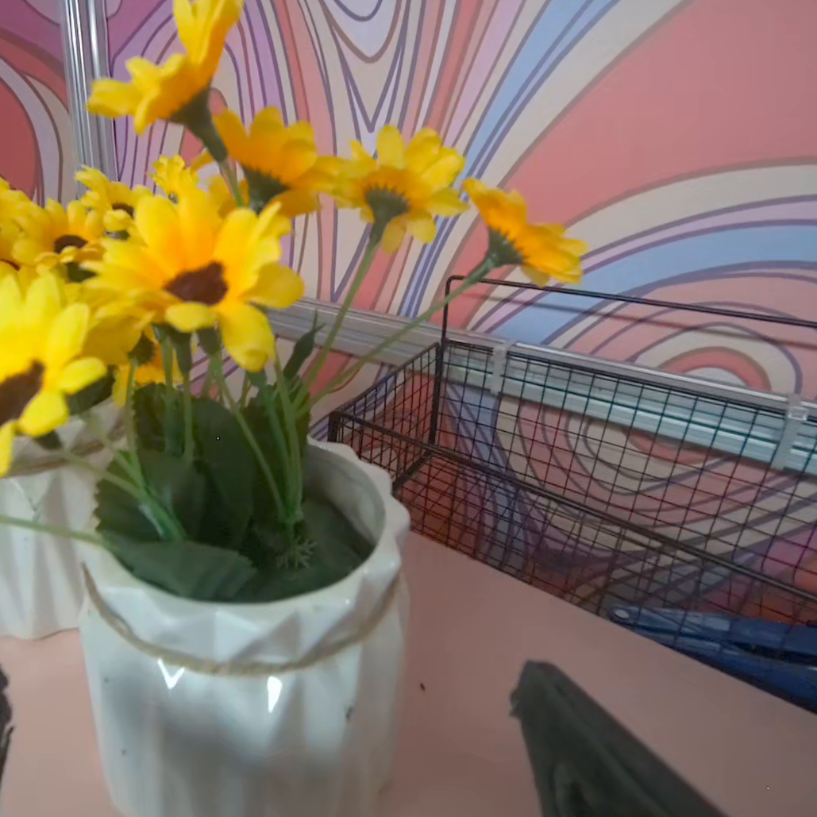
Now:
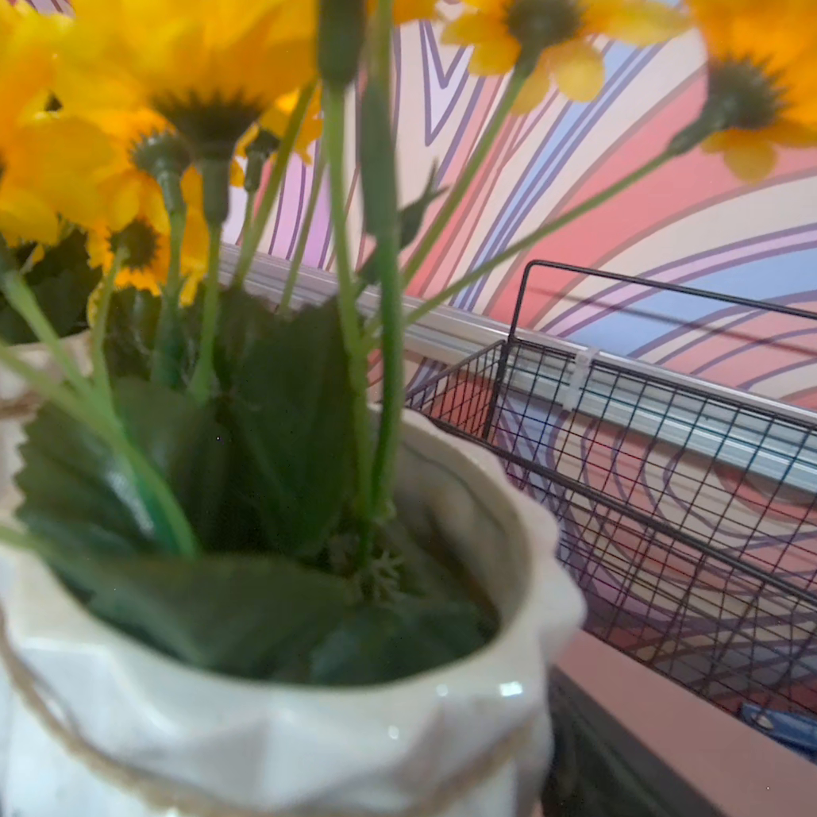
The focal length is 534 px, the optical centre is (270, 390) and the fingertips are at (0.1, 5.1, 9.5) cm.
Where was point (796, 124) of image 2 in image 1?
[533, 265]
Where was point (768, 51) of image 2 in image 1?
[507, 228]
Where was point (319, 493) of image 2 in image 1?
[259, 509]
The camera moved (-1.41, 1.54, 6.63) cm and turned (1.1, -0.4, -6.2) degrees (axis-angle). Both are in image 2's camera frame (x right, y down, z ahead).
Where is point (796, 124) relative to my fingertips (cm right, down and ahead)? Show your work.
In image 1: (533, 265)
Lens distortion: small
Without the rotation = (533, 265) rotated by (-1.1, 0.4, 6.2) degrees = (548, 305)
Parallax in x = 548 - 796 = -248 px
Pixels from centre = 548 - 270 = 278 px
Depth = (focal length * move right - pixels from centre * move ahead) / parallax = (534 * (-1.41) - 278 * 6.63) / (-248) = (-752.94 - 1843.14) / (-248) = -2596.08 / (-248) = 10.5 cm
Right of the camera ~ 10.4 cm
Down from the camera ~ -4.8 cm
Offset = (right, down, depth) - fingertips = (10.4, -4.8, 10.5) - (0.1, 5.1, 9.5) = (10.3, -9.9, 1.0) cm
Between the fingers? no
